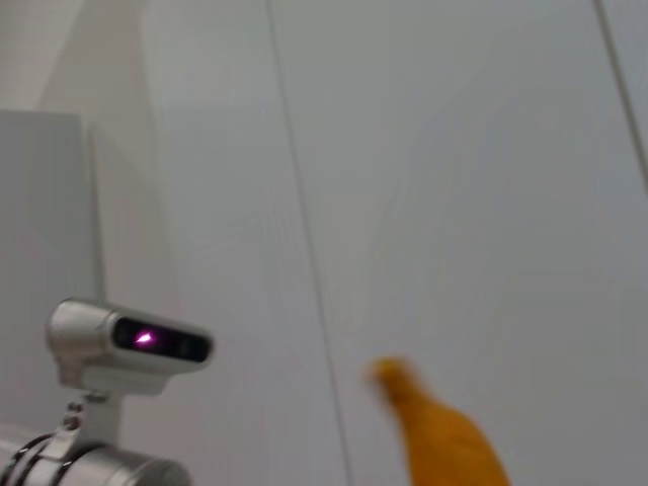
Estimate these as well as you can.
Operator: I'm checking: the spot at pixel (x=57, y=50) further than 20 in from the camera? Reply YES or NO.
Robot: YES
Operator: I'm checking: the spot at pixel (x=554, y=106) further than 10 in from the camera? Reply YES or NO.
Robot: YES
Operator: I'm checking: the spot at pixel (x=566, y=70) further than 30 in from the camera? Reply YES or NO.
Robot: NO
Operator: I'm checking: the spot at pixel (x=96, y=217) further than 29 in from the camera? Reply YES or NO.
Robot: YES
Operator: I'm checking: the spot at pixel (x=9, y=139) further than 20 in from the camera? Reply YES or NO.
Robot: YES
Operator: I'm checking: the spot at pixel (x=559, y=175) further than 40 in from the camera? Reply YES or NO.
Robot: NO
